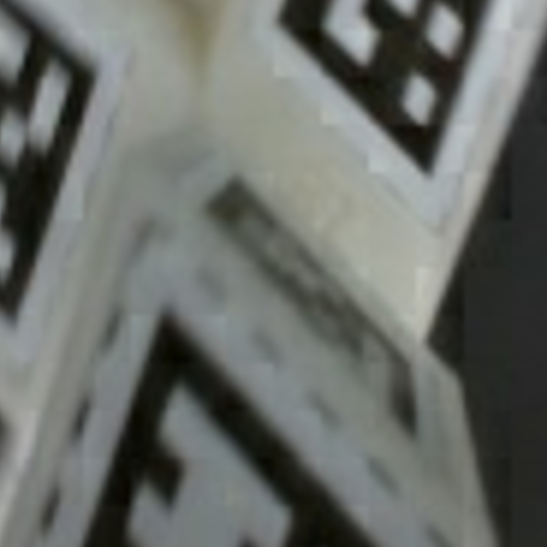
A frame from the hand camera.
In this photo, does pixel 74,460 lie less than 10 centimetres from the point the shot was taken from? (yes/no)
yes
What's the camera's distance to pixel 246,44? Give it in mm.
The z-distance from the camera to pixel 246,44 is 102 millimetres.
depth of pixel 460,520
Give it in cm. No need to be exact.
Looking through the camera, pixel 460,520 is about 7 centimetres away.
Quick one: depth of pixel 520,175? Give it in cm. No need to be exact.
The distance between the lens and pixel 520,175 is 21 centimetres.
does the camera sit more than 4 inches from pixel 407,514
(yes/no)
no
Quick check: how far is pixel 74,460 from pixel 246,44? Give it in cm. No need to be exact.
As the crow flies, pixel 74,460 to pixel 246,44 is 4 centimetres.
